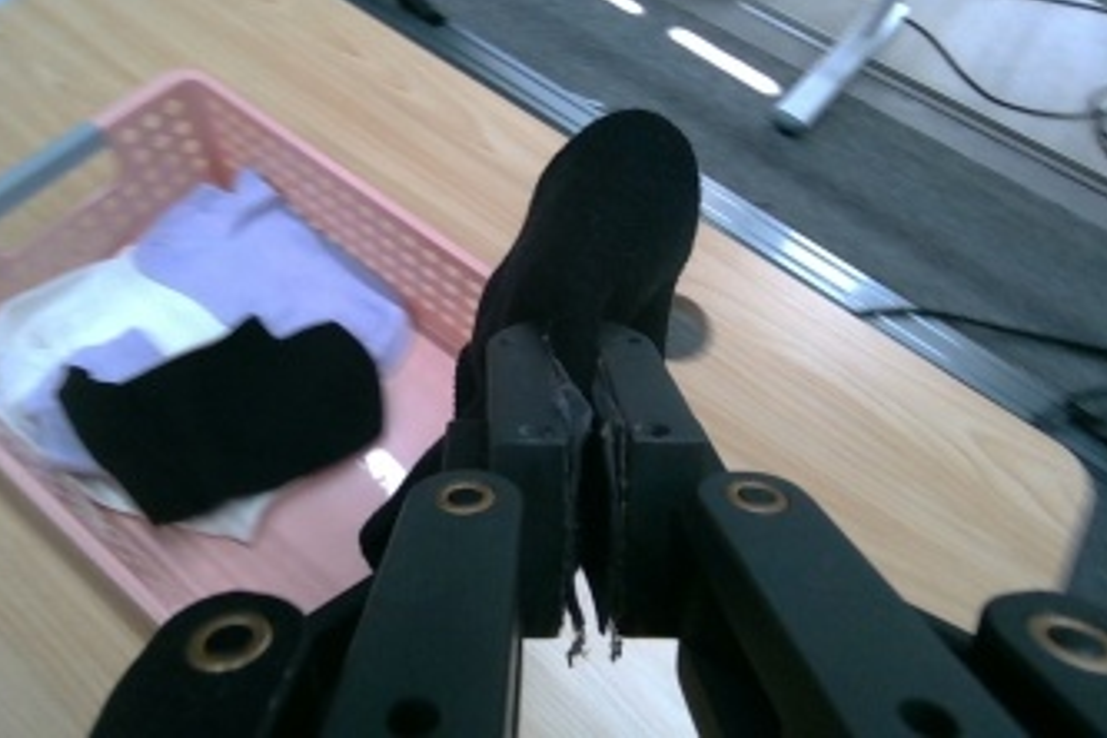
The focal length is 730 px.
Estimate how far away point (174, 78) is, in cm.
41.4
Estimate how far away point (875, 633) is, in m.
0.053
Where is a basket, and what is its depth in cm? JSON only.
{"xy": [181, 134], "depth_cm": 43.4}
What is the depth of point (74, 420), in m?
0.351
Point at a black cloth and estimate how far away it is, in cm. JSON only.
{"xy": [254, 410], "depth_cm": 38.3}
